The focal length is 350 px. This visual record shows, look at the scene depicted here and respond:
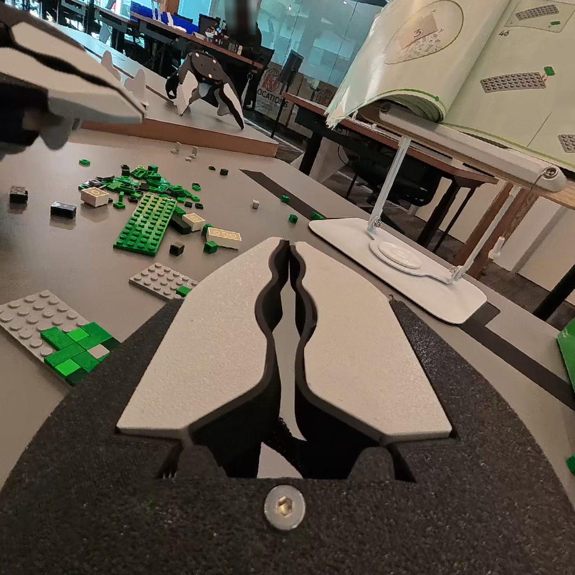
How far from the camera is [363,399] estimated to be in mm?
70

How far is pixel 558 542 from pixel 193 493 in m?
0.053

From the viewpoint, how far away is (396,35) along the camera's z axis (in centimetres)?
37.5

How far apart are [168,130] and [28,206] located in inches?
13.35

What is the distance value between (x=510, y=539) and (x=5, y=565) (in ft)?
0.224

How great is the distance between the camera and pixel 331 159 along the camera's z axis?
2617mm

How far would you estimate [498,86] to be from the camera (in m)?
0.344

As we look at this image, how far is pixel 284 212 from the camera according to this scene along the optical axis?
0.477 meters

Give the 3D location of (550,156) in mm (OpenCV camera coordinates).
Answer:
(248, -125, 319)

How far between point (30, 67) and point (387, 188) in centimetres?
40.8

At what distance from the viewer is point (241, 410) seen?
0.225 ft

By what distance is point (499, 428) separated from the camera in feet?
0.215

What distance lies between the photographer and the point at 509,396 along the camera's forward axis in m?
0.295

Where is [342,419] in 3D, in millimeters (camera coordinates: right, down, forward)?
(10, 25, 67)

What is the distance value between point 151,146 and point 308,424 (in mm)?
545

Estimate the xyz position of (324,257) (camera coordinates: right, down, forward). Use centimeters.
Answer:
(1.2, -1.1, 11.4)

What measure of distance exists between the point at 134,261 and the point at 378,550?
262 mm

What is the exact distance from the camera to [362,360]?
0.258 feet
